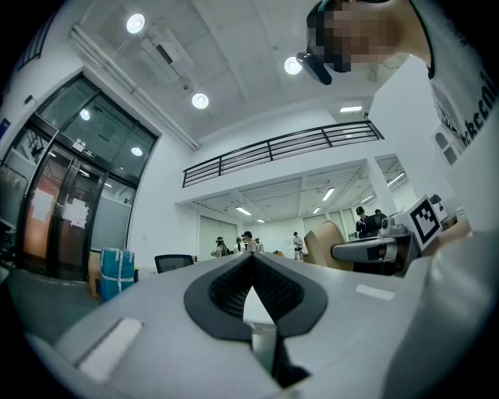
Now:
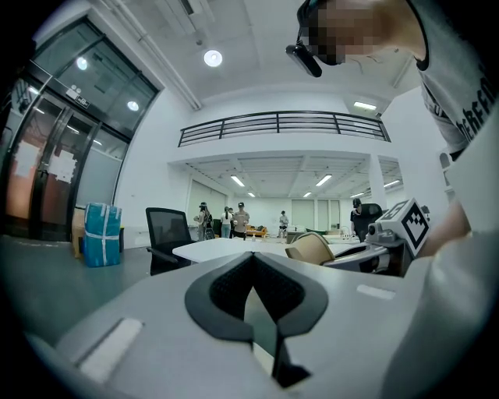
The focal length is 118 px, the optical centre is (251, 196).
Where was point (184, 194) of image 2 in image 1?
[194, 230]
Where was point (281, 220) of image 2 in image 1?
[295, 241]
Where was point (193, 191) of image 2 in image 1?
[203, 226]
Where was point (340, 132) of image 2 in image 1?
[331, 144]
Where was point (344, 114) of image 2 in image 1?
[332, 126]
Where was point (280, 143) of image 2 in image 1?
[275, 170]
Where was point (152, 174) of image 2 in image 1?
[161, 216]
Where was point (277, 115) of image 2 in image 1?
[268, 143]
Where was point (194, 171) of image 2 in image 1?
[201, 208]
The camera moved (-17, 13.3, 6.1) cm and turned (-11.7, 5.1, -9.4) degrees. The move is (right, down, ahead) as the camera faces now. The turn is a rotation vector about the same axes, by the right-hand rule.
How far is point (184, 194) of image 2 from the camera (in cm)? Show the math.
Match in image 1: (194, 230)
Lens distortion: too large to triangulate
Depth ≈ 359.8 cm
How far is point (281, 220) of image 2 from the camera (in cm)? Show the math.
Match in image 1: (295, 241)
Lens distortion: small
Without the rotation = (295, 241) rotated by (11.7, -5.1, 9.4) degrees = (276, 219)
Parallax in x = 276 − 281 = -5 px, too small to triangulate
Depth ≈ 571.6 cm
